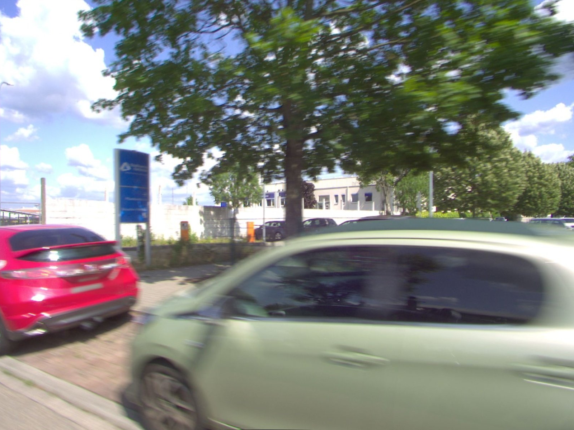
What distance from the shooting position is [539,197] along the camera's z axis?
110 ft

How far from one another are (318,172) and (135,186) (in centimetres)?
537

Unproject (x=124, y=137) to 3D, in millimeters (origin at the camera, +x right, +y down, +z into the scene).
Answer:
(-3667, -1676, 7769)

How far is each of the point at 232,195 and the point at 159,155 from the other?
14.3m

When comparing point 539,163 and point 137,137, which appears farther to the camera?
point 539,163

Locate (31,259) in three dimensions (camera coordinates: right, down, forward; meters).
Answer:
(-2.90, 0.49, 3.82)

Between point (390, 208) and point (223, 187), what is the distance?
34872 mm

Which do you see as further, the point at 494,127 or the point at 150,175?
the point at 150,175

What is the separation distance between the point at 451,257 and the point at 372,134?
558 centimetres

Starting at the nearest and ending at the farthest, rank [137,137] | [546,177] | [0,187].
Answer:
[137,137]
[0,187]
[546,177]

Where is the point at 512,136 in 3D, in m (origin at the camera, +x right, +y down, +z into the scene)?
(14.02, -4.68, 22.93)

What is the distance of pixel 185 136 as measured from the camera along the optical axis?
7.72m

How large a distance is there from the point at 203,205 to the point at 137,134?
17305 mm

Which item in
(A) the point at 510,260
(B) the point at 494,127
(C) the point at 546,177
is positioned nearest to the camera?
(A) the point at 510,260

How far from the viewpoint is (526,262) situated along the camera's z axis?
5.54 ft

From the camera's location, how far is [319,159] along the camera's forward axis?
34.4ft

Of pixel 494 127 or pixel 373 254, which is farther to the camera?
pixel 494 127

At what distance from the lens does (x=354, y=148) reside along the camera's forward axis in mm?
7256

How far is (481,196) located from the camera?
2391 cm

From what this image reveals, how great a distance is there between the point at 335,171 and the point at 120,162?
20.5 feet

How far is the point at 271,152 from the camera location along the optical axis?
1074cm

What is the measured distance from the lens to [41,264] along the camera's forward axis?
12.7 feet

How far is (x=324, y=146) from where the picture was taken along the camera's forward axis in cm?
911
